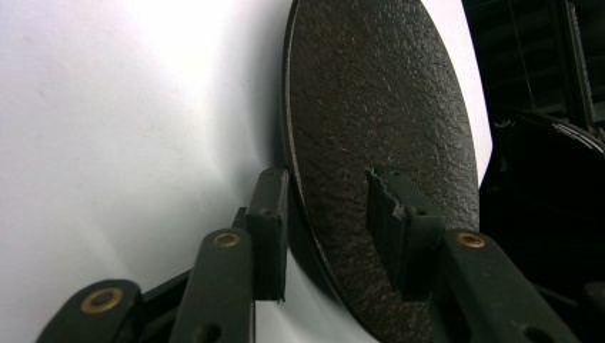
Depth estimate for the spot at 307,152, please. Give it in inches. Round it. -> 4in, roughly.
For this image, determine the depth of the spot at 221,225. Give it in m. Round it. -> It's about 0.10m away.
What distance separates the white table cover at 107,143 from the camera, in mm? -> The depth is 81mm.
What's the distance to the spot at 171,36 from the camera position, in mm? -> It's about 98mm away.
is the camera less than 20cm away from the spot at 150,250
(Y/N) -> Y
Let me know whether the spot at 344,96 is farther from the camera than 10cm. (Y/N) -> Y
